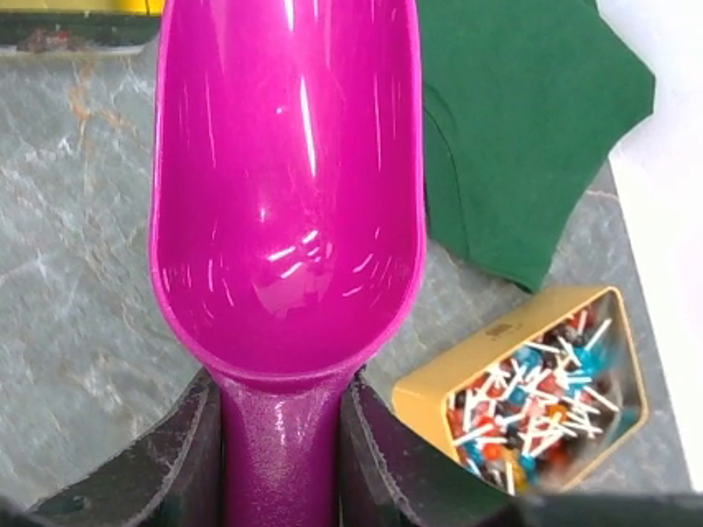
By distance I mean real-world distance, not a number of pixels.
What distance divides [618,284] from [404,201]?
48.9 cm

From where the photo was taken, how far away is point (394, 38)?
148 millimetres

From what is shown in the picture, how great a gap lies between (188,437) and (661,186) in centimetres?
55.4

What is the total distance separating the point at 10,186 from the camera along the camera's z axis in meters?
0.301

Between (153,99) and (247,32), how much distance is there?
208mm

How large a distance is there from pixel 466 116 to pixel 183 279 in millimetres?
344

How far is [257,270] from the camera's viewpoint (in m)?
0.141

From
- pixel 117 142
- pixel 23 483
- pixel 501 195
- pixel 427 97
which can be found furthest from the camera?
pixel 501 195

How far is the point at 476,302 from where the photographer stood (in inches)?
18.86

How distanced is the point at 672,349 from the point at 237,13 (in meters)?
0.580

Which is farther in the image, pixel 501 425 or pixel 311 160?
pixel 501 425

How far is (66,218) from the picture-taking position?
31.5 centimetres

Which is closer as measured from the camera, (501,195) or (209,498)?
(209,498)

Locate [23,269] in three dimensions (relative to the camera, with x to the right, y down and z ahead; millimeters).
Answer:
(-161, 3, 303)

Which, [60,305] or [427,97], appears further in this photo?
[427,97]

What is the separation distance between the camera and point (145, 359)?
1.106 feet

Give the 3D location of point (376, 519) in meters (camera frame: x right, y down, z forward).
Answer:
(0.003, 0.028, 0.069)

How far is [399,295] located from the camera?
13.1cm

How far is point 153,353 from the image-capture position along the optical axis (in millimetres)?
340

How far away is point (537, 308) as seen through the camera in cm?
48.3

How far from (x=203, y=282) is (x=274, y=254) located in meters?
0.017

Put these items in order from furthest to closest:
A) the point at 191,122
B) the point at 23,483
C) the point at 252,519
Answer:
the point at 23,483 → the point at 191,122 → the point at 252,519

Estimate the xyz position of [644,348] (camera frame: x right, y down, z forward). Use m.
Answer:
(0.263, 0.077, 0.601)
